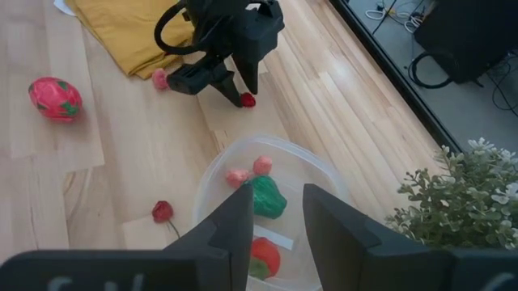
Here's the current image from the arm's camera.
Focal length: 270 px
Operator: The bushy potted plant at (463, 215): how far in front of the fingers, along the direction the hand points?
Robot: 92 mm
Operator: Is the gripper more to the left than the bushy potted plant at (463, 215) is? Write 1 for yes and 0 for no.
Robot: 1
